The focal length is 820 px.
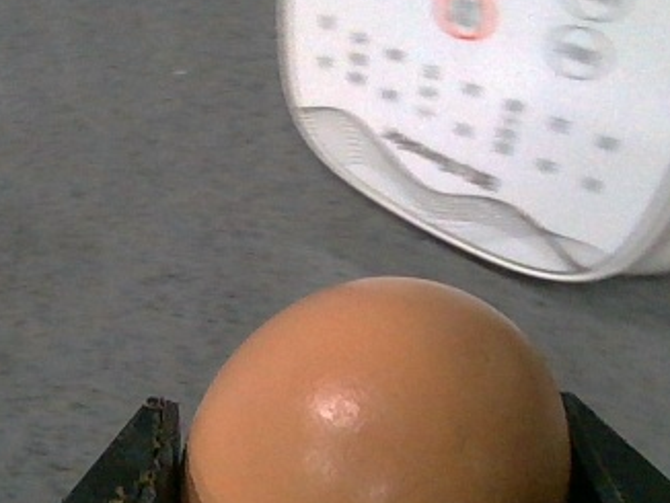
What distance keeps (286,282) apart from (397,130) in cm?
7.6

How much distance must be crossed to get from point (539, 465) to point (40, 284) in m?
0.277

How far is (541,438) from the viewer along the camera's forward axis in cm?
8.4

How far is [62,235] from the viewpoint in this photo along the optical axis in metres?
0.342

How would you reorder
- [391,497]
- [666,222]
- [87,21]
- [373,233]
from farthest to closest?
[87,21]
[373,233]
[666,222]
[391,497]

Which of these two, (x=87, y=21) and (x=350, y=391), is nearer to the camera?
(x=350, y=391)

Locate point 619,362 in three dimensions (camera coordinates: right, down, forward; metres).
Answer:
(0.102, 0.040, 0.304)

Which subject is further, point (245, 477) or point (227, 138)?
point (227, 138)

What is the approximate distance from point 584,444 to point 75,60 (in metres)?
0.399

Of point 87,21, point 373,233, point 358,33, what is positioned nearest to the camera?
point 358,33

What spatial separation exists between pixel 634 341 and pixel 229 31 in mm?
270

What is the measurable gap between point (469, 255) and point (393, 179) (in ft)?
0.164

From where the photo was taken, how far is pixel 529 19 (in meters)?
0.239

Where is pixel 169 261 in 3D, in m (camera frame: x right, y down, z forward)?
(-0.068, 0.004, 0.332)

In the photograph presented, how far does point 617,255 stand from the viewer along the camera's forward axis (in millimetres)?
274

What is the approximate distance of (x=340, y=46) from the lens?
0.962ft

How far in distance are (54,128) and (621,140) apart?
0.266 metres

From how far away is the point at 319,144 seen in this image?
332mm

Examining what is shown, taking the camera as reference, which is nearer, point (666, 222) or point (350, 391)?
point (350, 391)

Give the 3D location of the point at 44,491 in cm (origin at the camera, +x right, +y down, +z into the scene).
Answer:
(-9.5, 7.9, 26.1)

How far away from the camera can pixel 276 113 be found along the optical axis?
40.2 centimetres

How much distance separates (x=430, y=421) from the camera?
0.079m

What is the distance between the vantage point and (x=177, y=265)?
13.05 inches
